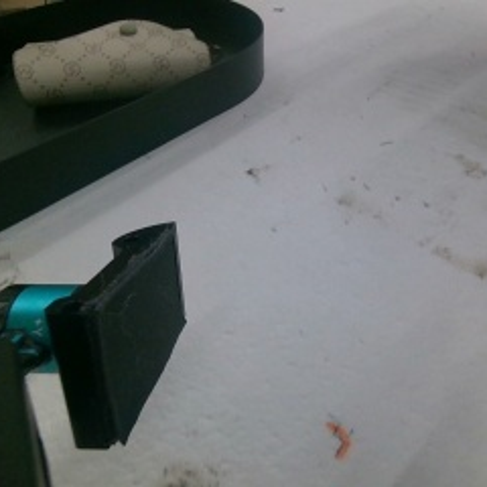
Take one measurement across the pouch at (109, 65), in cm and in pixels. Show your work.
True size: about 10.7 cm
Edges: (19, 88), (202, 42)
Apparent size = sqrt((202 - 19)^2 + (88 - 42)^2) = 189 px
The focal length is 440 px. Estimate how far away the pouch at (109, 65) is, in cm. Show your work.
Depth = focal length * true size / apparent size = 440 * 10.7 / 189 = 24.9 cm
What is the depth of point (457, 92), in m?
0.31
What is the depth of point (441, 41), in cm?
38.0
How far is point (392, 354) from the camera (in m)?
0.15
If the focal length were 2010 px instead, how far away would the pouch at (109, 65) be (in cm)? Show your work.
Depth = focal length * true size / apparent size = 2010 * 10.7 / 189 = 113.8 cm
